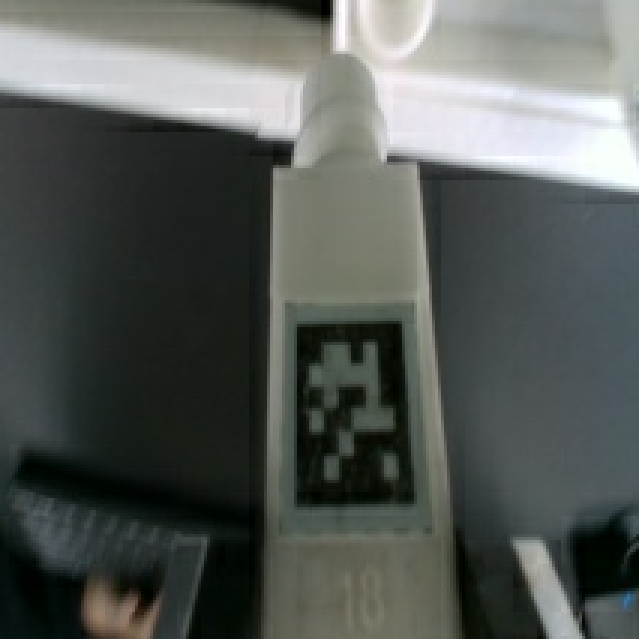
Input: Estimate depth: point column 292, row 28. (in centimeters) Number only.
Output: 23.4
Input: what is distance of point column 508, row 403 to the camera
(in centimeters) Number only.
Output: 37.1
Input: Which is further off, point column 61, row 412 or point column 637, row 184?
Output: point column 61, row 412
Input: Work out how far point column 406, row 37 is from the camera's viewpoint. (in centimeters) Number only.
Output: 21.1
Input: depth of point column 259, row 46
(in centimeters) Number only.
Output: 22.7
